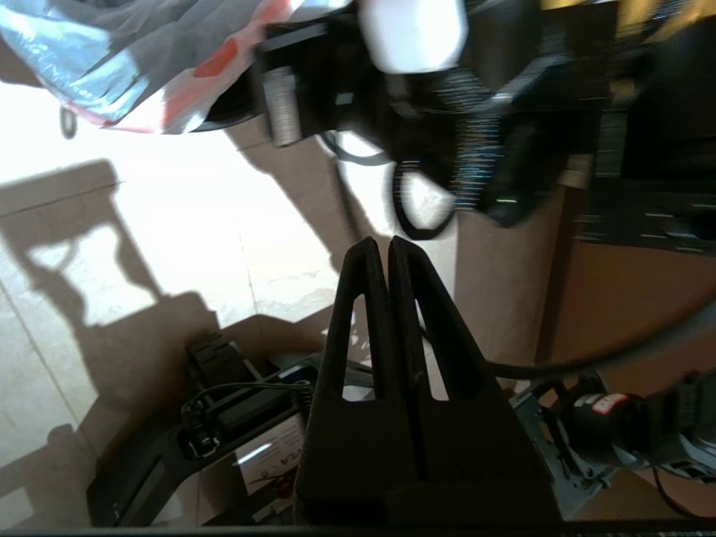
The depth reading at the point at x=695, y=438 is 44.8 centimetres.
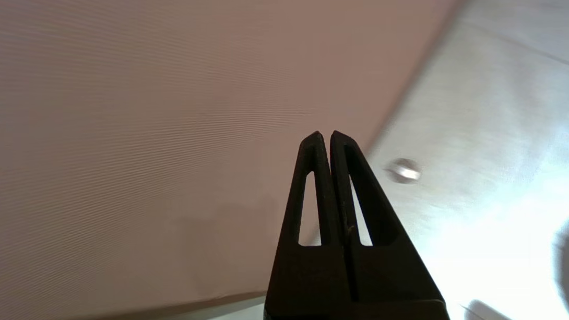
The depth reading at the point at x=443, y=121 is 78.9 centimetres.
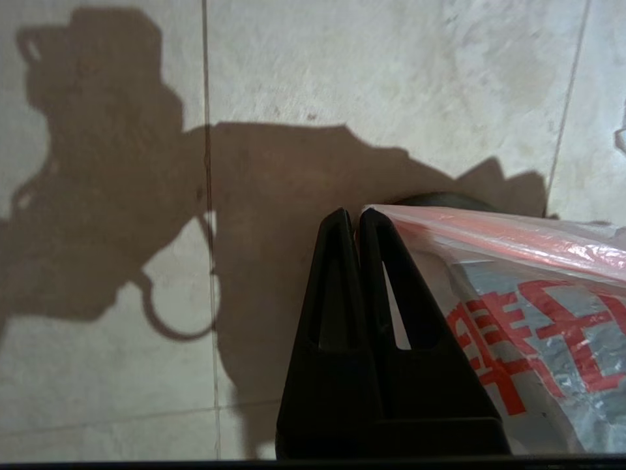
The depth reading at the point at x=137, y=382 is 36.4 centimetres.
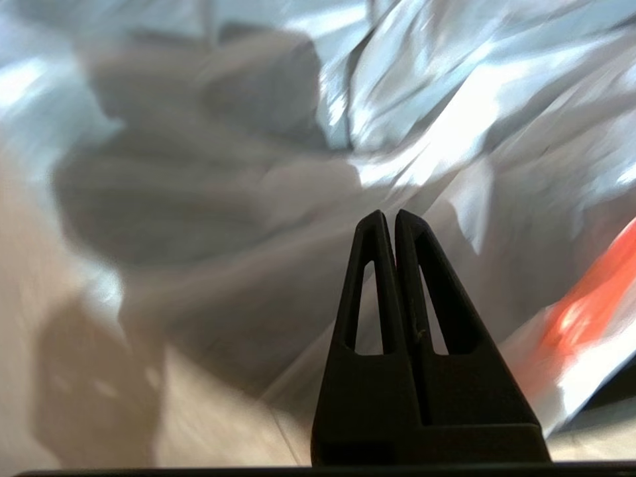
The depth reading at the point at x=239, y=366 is 45.5 centimetres.
